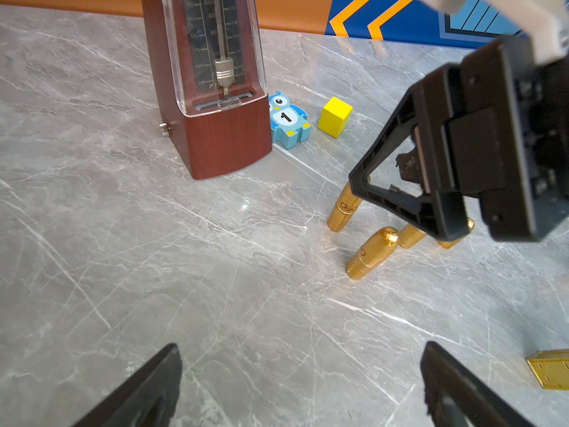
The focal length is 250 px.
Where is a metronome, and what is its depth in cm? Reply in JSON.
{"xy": [204, 48], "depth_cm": 18.1}
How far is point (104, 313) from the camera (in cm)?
17.9
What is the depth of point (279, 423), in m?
0.168
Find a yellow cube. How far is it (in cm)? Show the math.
Location: (336, 110)
Edges: (322, 110), (346, 123)
Size in pixels = √((346 − 322)² + (123 − 110)²) = 27 px
Real size ≈ 3.3 cm
Depth = focal length × real size ÷ size in pixels = 250 × 3.3 ÷ 27 = 30.6 cm
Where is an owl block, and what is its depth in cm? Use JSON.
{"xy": [290, 118], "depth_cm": 29.2}
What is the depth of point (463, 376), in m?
0.076
